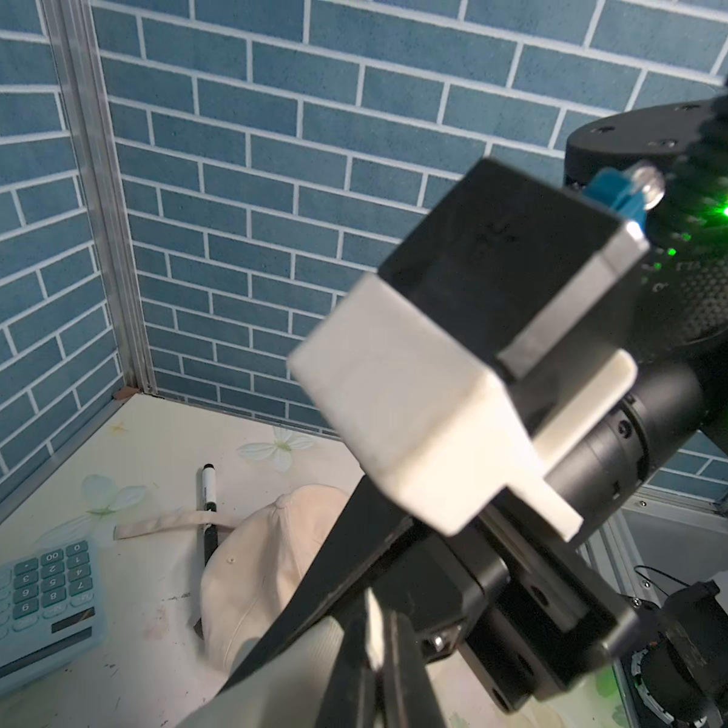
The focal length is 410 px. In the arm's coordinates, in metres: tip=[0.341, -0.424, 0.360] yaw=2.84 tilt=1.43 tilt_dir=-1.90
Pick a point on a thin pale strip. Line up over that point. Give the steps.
Thin pale strip: pixel (376, 620)
Going straight down, the gripper lands at: (375, 621)
Offset right in the picture ≈ -0.002 m
Offset up in the picture ≈ -0.005 m
Picture right, in the arm's axes = (cos(yaw), sin(yaw)) = (cos(2.84), sin(2.84)) = (-0.955, 0.297)
Picture up, in the arm's axes = (-sin(yaw), cos(yaw)) = (-0.297, -0.955)
Move = offset right × picture right + offset up × picture up = -0.002 × (-0.955, 0.297) + (-0.005) × (-0.297, -0.955) = (0.003, 0.004) m
New position = tip + move = (0.341, -0.424) + (0.003, 0.004) = (0.344, -0.420) m
Length of the move = √(0.003² + 0.004²) = 0.005 m
Lined up to begin with (within 0.02 m)? 0.005 < 0.02, so yes
